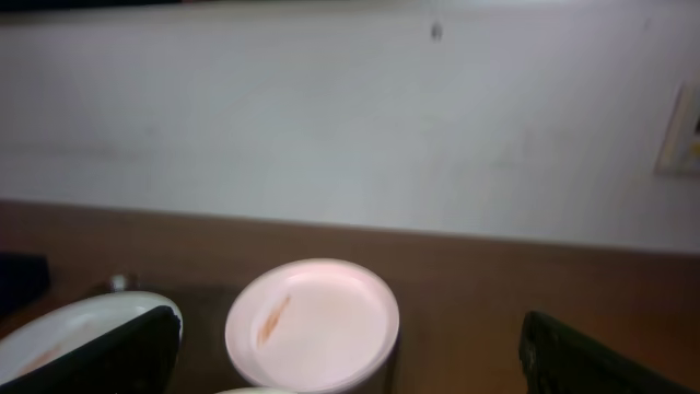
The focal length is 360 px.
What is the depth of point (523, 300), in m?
0.459
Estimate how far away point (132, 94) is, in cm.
68.3
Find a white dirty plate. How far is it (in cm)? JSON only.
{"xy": [312, 322], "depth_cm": 42.0}
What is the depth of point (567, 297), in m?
0.465
